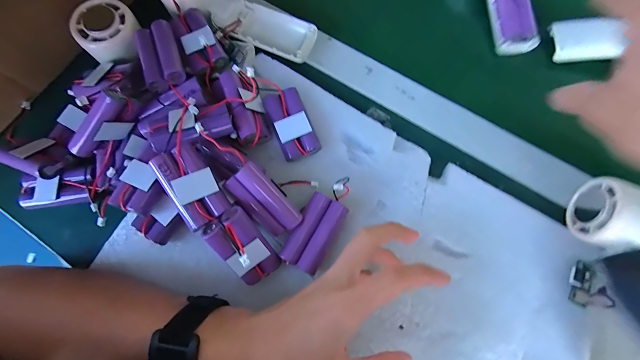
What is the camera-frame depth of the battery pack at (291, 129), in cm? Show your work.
Opposite edges: (280, 90), (308, 155)
Real span across the line of sight ≈ 6.7 cm
Span in the image = sqrt((308 - 280)^2 + (155 - 90)^2) = 71 px
Focal length ≈ 310 px
Depth = focal length * real span / span in the image = 310 * 6.7 / 71 = 29.3 cm
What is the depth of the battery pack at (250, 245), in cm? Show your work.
Opposite edges: (218, 217), (263, 277)
Real span across the line of sight ≈ 6.1 cm
Span in the image = sqrt((263 - 218)^2 + (277 - 217)^2) = 75 px
Depth = focal length * real span / span in the image = 310 * 6.1 / 75 = 25.2 cm
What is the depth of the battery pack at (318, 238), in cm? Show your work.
Opposite edges: (337, 200), (300, 269)
Real span across the line of sight ≈ 6.9 cm
Span in the image = sqrt((337 - 300)^2 + (269 - 200)^2) = 78 px
Depth = focal length * real span / span in the image = 310 * 6.9 / 78 = 27.4 cm
